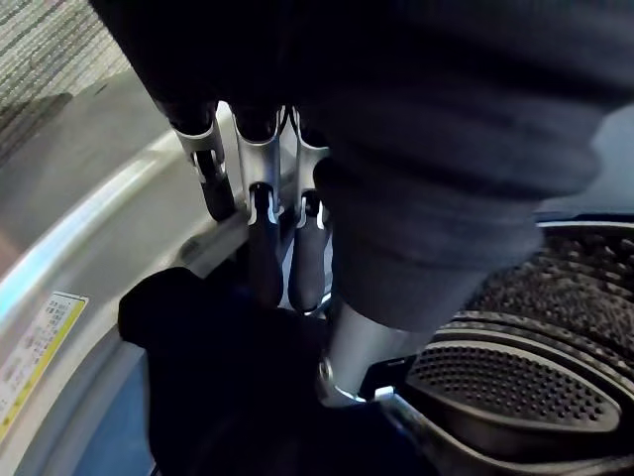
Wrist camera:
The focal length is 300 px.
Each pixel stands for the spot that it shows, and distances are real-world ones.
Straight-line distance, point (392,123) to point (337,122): 1.5 centimetres.
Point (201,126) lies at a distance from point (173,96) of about 2.1 centimetres.
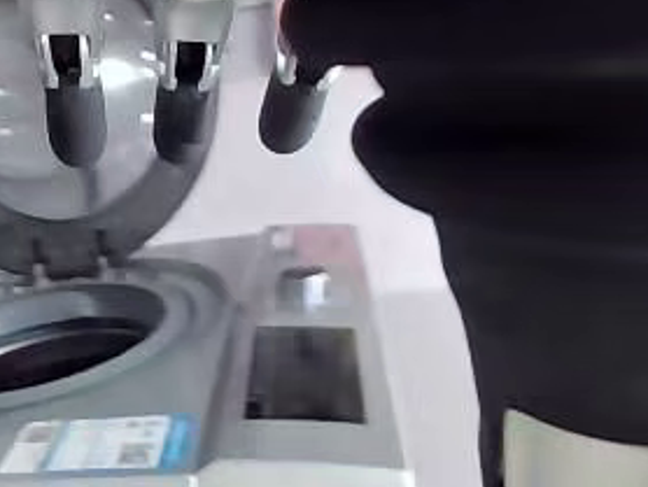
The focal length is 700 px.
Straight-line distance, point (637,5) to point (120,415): 45.9 centimetres.
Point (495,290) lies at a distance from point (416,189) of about 1.3 centimetres.
